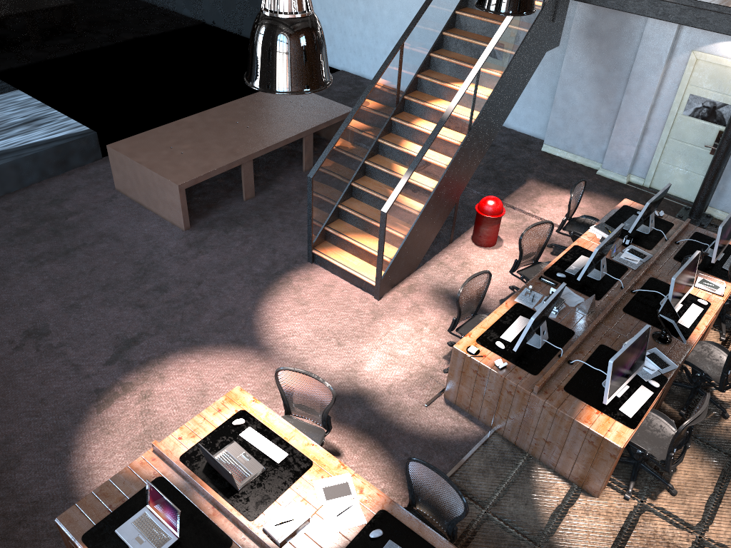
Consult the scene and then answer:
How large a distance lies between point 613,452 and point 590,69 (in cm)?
708

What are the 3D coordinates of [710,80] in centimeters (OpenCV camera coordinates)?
(505, -284, 927)

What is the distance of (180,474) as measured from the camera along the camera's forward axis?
489 centimetres

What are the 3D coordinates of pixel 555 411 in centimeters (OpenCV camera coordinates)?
(169, 123, 565)

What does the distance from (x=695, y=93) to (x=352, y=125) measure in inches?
214

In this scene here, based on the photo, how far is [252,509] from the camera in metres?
4.68

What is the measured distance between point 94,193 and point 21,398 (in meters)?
4.02

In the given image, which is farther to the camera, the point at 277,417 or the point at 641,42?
the point at 641,42

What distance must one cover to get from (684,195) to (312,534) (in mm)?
8544

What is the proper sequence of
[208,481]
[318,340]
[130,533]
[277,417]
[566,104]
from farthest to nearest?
[566,104] → [318,340] → [277,417] → [208,481] → [130,533]

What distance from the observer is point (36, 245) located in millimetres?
8355

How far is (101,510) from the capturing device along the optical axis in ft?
15.1

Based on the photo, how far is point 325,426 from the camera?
18.4 ft

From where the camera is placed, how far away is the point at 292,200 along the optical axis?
9600mm

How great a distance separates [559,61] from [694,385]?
6414 mm

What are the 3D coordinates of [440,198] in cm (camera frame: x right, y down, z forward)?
(95, -96, 803)

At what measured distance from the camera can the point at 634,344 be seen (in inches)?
220

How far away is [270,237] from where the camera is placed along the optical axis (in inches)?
346

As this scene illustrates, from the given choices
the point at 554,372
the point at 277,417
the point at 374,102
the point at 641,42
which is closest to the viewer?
the point at 277,417

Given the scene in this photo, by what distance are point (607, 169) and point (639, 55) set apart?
75.4 inches

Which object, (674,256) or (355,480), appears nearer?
(355,480)

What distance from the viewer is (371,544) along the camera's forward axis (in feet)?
14.8

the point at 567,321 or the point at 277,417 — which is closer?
the point at 277,417
